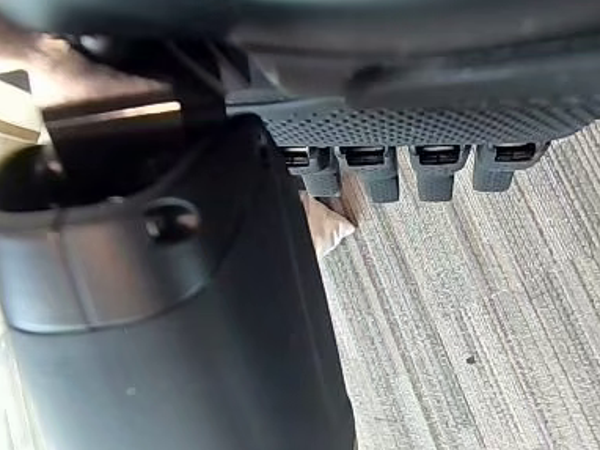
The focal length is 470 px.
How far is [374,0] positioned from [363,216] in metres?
0.72

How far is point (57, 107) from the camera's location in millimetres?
56

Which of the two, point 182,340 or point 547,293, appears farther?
point 547,293

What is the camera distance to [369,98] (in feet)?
0.20

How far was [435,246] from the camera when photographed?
673mm

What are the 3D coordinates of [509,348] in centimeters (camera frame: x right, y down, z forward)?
(28.0, 16.5, 59.0)

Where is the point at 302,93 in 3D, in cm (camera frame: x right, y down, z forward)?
(0.1, -1.7, 6.5)

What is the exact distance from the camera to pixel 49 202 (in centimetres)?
5.4

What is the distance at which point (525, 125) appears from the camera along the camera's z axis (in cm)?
8.1

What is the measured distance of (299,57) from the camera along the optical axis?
56mm

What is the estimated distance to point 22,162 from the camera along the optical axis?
0.191 ft

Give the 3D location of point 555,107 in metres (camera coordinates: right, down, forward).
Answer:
(0.041, -0.019, 0.073)

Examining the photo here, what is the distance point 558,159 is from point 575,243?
11.1 centimetres

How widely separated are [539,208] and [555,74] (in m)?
0.60

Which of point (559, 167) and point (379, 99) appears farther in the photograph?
point (559, 167)

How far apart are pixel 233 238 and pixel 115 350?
15mm

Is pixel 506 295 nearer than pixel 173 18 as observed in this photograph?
No

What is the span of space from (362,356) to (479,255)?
0.813 feet

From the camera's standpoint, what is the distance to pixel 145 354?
0.153ft

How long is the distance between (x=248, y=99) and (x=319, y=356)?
3.8 centimetres

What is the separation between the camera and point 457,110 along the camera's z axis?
7.8 cm
